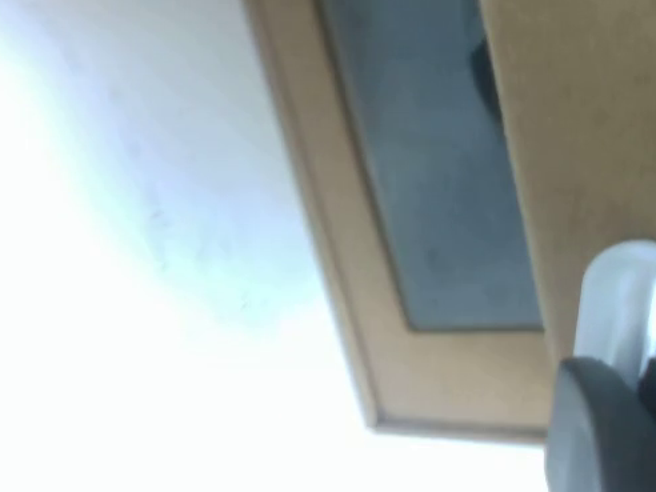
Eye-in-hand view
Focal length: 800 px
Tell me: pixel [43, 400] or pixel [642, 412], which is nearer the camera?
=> pixel [642, 412]
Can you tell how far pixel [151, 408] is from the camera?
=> 282 mm
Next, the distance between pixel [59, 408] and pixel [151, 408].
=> 40 mm
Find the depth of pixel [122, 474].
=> 268 mm
